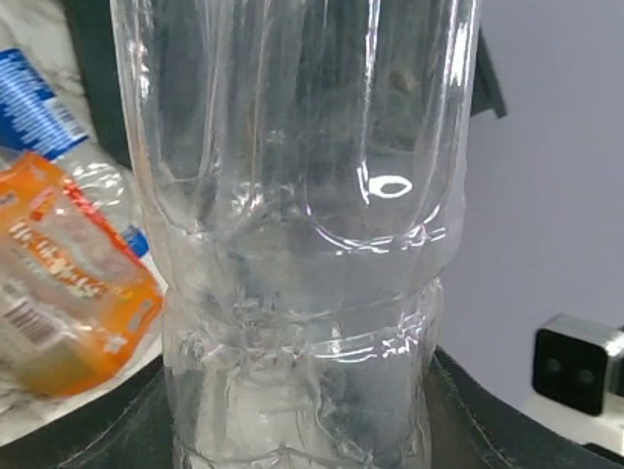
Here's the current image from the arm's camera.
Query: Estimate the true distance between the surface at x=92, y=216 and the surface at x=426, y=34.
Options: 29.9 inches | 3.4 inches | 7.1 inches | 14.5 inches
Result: 14.5 inches
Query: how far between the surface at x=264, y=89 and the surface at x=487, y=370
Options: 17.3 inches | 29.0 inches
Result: 29.0 inches
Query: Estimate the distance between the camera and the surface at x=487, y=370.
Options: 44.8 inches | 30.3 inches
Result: 30.3 inches
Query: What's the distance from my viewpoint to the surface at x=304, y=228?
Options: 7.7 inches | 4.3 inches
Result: 4.3 inches
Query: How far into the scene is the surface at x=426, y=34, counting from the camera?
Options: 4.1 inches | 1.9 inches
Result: 4.1 inches
